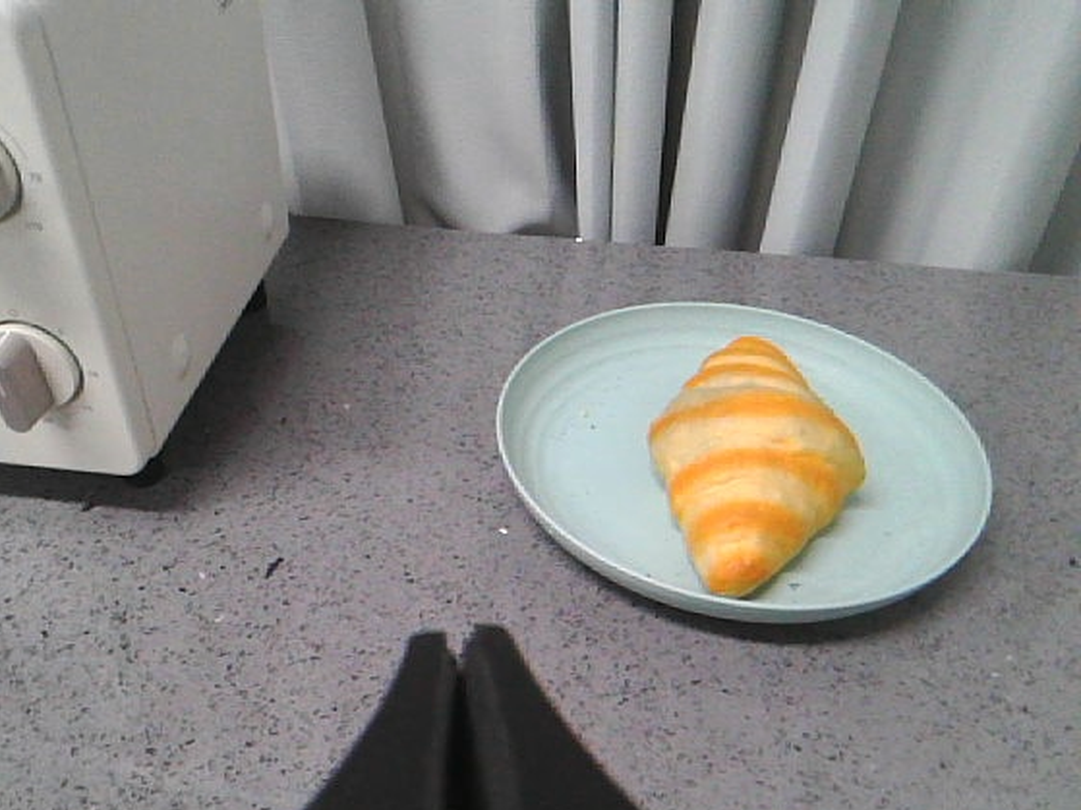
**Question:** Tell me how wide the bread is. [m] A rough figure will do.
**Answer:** 0.08 m

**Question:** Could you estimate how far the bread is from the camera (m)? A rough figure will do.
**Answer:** 0.36 m

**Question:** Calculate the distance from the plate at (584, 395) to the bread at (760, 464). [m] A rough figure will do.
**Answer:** 0.12 m

